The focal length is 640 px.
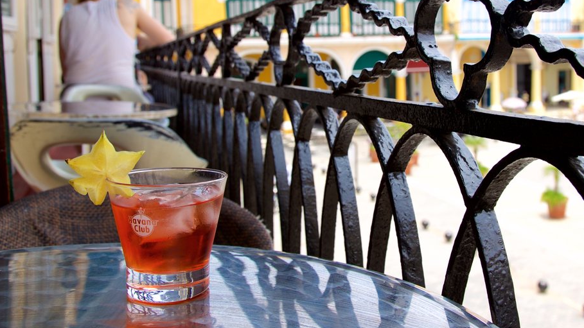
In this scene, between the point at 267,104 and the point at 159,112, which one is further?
the point at 159,112

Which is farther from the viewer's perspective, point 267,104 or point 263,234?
point 267,104

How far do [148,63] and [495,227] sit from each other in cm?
452

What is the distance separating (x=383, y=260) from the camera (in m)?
0.89

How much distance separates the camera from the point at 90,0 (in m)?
2.83

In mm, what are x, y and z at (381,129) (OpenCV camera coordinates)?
(113, -43, 812)

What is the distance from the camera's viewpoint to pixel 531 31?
534 mm

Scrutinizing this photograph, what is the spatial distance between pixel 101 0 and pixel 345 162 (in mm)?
2148

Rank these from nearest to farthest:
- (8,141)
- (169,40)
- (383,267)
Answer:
(383,267) → (8,141) → (169,40)

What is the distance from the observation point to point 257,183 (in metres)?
1.51

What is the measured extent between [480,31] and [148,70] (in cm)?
1715

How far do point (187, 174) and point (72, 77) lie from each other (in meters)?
2.50

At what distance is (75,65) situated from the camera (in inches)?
113

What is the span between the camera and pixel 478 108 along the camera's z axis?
23.6 inches

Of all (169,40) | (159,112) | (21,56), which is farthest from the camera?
(21,56)

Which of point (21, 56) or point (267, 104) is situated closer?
point (267, 104)

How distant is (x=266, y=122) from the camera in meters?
1.34

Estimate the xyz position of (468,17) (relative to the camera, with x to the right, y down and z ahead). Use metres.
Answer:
(5.62, -4.66, 20.45)

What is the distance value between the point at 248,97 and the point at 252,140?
0.35 feet

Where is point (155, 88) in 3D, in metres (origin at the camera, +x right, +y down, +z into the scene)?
(-0.92, -0.51, 4.37)

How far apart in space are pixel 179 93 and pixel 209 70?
0.92 metres

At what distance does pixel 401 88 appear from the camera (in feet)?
67.5

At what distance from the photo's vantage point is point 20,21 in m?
4.26
